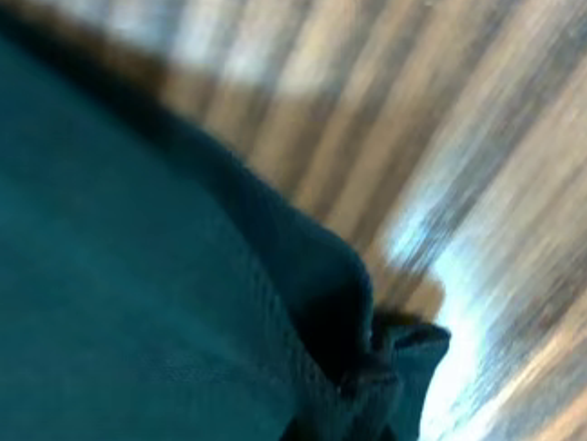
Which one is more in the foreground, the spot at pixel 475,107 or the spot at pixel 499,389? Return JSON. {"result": "spot at pixel 475,107"}
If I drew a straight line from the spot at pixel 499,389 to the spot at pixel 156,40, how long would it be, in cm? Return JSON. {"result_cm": 7.9}
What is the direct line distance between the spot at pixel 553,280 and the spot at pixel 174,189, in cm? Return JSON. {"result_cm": 5.9}
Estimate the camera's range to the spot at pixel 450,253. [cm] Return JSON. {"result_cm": 8.8}
